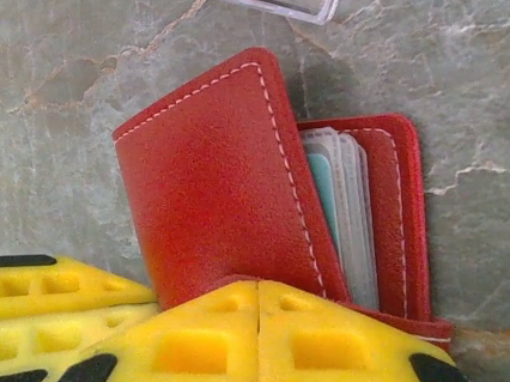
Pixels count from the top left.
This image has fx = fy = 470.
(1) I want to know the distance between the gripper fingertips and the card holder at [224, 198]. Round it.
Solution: 1 inch
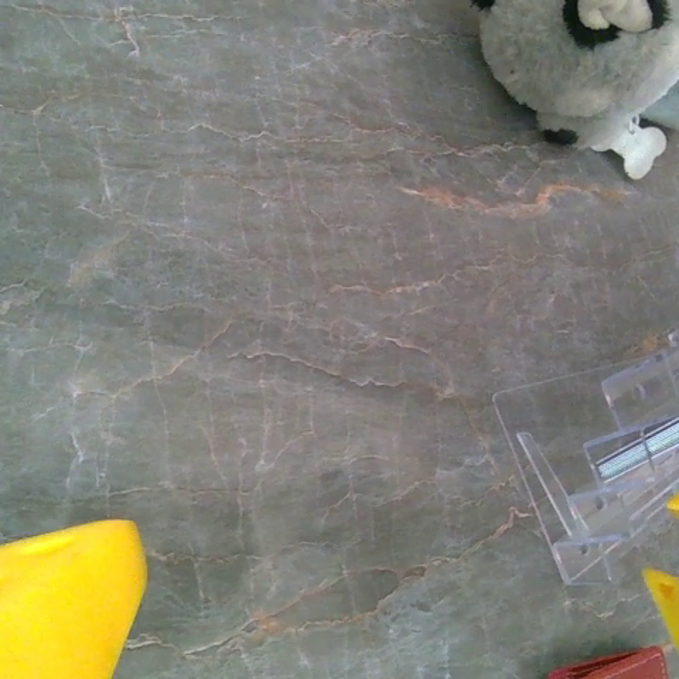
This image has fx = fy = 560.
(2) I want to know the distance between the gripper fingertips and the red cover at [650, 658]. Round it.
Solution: 10 inches
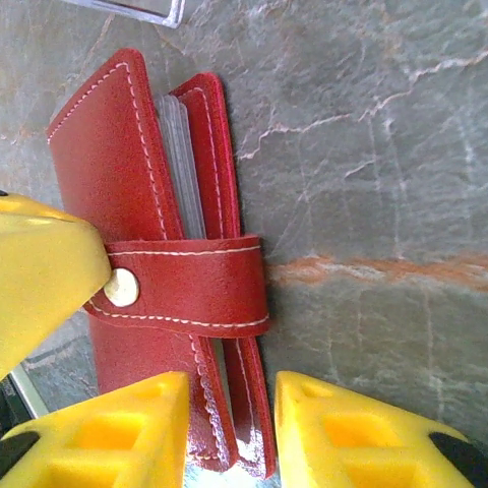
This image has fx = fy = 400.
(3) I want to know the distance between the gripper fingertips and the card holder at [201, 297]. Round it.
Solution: 1 inch
